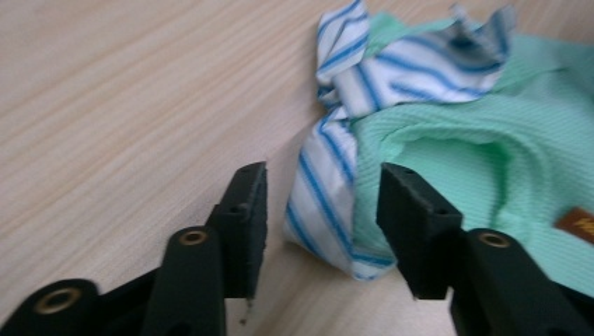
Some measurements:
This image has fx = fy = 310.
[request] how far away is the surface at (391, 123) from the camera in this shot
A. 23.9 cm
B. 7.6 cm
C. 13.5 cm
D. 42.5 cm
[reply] C
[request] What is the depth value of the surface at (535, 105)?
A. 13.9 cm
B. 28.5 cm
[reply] A
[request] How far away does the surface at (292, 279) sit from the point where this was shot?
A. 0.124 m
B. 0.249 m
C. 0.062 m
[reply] A
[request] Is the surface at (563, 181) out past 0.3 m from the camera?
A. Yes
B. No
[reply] B
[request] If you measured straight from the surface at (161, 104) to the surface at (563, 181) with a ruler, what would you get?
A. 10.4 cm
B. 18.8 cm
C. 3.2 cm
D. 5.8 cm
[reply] B
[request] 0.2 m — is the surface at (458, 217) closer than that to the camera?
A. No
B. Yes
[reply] B
